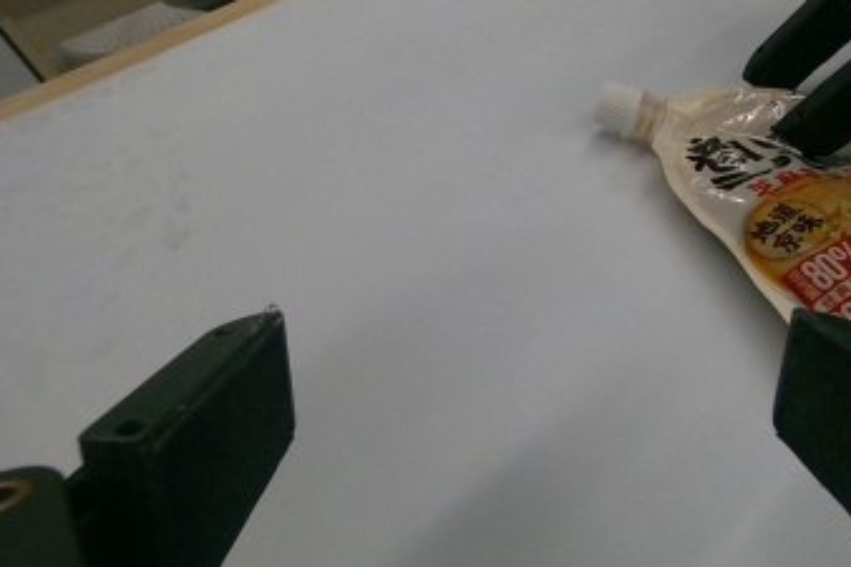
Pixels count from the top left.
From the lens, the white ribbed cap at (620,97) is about 21.8cm away.
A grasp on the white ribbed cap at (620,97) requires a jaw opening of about 1.8cm.
